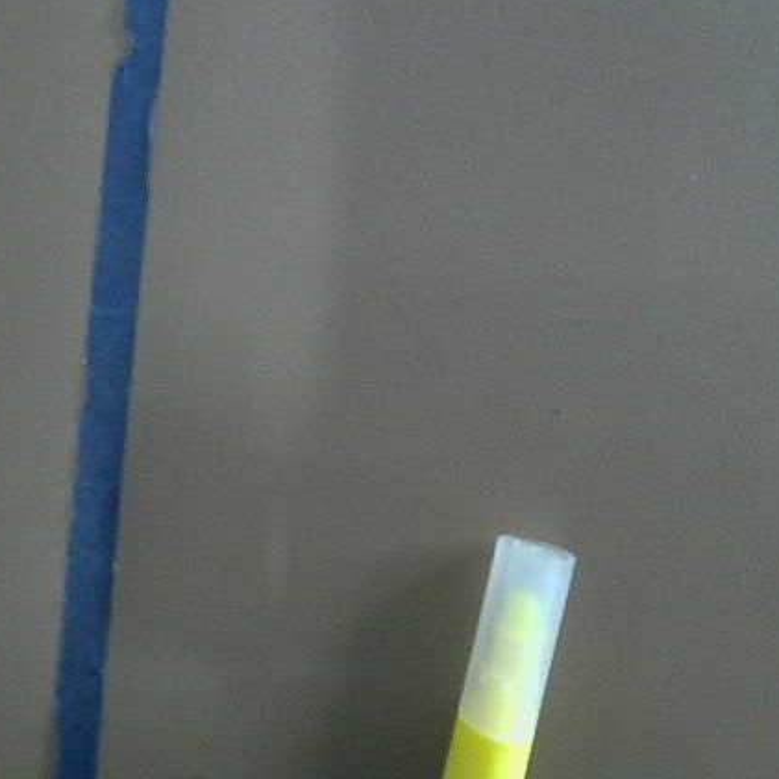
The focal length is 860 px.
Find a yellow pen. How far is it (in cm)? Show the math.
Location: (528, 583)
Endpoints: (471, 655), (547, 673)
Apparent size = √((547 − 471)² + (673 − 655)²) = 78 px
Real size ≈ 1.5 cm
Distance from the camera = focal length × real size ÷ apparent size = 860 × 1.5 ÷ 78 = 16.5 cm
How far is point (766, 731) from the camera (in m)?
0.177
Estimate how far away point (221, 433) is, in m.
0.178
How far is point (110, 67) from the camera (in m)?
0.178
